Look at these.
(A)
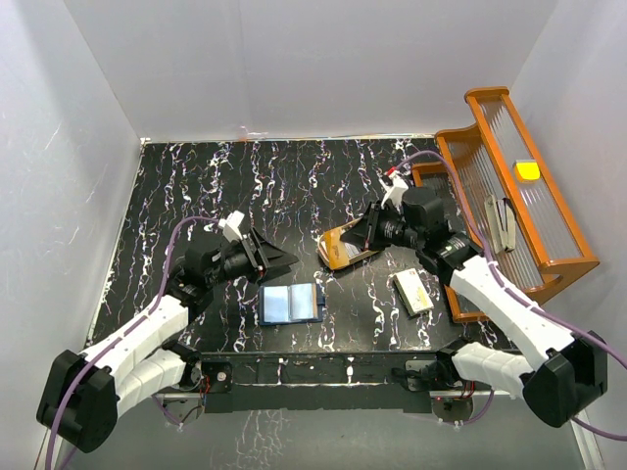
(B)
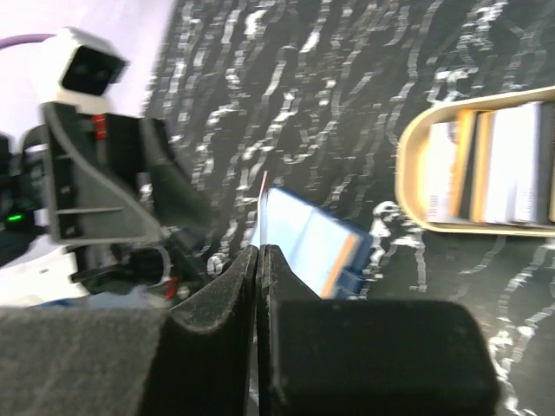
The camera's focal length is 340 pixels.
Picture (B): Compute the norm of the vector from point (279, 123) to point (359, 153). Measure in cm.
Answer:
12.7 centimeters
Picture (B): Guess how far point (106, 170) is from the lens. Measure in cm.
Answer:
24.1 centimeters
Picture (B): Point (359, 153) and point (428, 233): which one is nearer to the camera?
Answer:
point (428, 233)
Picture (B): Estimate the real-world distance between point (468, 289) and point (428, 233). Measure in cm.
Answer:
5.6 centimeters
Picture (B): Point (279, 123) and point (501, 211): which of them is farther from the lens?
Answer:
point (279, 123)
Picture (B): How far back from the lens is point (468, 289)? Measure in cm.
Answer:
28.4 centimeters
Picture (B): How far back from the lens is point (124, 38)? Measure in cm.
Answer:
64.5 centimeters
